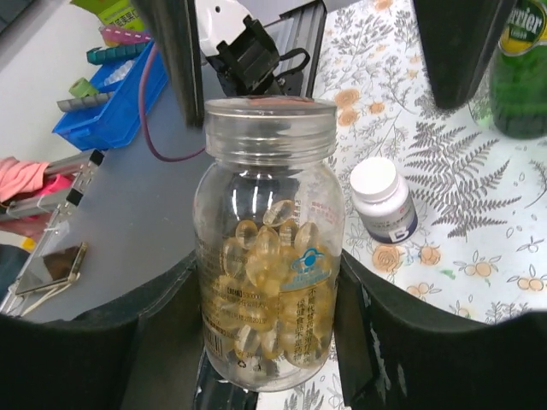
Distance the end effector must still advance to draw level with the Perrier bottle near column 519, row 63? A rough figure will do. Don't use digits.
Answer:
one hundred eighty-one millimetres
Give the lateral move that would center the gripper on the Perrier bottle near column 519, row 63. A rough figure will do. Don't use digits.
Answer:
right: one hundred ninety-eight millimetres
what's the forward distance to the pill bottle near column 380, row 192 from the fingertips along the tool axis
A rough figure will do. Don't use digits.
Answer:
one hundred three millimetres
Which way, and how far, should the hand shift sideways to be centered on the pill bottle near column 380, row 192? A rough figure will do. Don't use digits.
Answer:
right: eighty-seven millimetres
